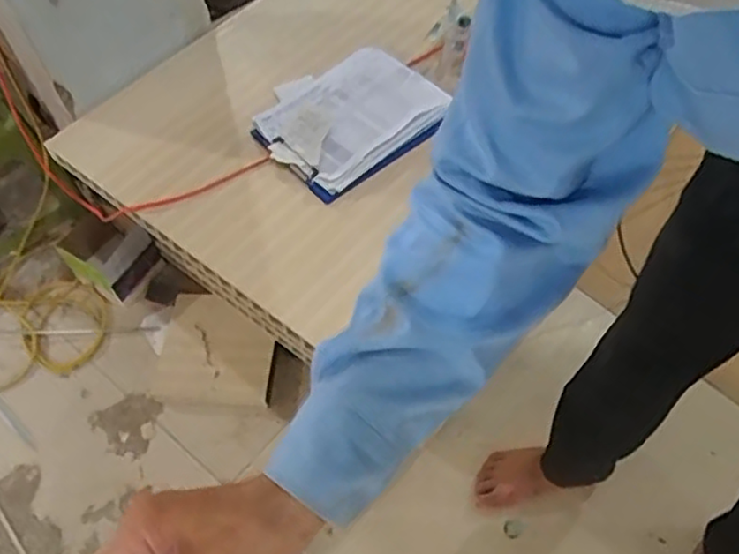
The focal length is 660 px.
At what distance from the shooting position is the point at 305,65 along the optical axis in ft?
4.268

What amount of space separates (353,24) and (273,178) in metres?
0.461

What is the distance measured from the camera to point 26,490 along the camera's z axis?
1.229 meters

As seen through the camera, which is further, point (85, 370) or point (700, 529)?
point (85, 370)

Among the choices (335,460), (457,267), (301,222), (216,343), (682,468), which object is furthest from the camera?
(216,343)

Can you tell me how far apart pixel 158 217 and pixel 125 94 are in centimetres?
33.2

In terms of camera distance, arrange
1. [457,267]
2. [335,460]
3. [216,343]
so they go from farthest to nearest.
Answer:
[216,343], [457,267], [335,460]

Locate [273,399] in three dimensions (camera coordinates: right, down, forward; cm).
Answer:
(-19.0, 24.1, 129.7)

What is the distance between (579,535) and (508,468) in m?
0.162

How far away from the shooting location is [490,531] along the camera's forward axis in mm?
1129

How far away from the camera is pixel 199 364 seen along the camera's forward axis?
4.301 ft

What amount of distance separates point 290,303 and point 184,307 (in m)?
0.485

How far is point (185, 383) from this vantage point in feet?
4.287

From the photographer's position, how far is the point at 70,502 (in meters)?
1.215

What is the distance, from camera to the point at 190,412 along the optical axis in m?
1.284

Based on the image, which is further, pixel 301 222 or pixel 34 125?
pixel 34 125

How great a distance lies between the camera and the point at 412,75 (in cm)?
119.2

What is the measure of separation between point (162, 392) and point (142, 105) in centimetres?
56.3

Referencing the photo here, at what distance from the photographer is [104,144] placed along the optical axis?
1.227 meters

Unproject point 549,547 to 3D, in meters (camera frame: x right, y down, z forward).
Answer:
(0.309, 0.463, 1.128)

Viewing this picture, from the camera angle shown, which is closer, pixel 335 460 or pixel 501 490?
pixel 335 460

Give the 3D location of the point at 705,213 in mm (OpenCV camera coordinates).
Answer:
(310, -58, 607)

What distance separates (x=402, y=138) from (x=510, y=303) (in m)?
0.758
